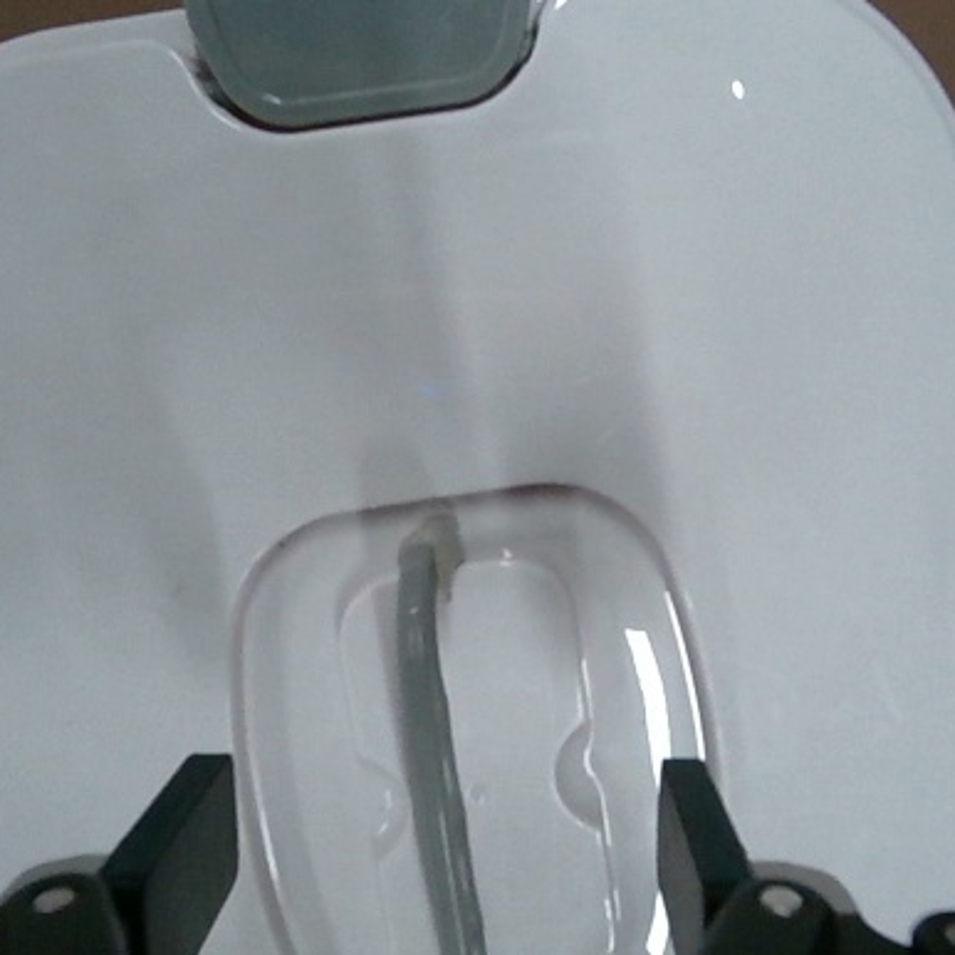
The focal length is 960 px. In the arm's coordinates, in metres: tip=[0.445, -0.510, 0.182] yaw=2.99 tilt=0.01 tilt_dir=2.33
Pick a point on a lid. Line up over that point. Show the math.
Lid: at (637, 317)
Going straight down, the gripper lands at: (454, 746)
Error right in the image ≈ 0.037 m
Error up in the image ≈ 0.088 m
Image right, in the arm's axes = (cos(yaw), sin(yaw)) = (cos(2.99), sin(2.99)) = (-0.989, 0.151)
Image up, in the arm's axes = (-sin(yaw), cos(yaw)) = (-0.151, -0.989)
Move = error right * image right + error up * image up = 0.037 * (-0.989, 0.151) + 0.088 * (-0.151, -0.989) = (-0.050, -0.081) m
New position = tip + move = (0.445, -0.510) + (-0.050, -0.081) = (0.395, -0.591) m
Distance to move = sqrt((-0.050)^2 + (-0.081)^2) = 0.095 m
Already lined up (within 0.02 m)? 0.095 >= 0.02, so no
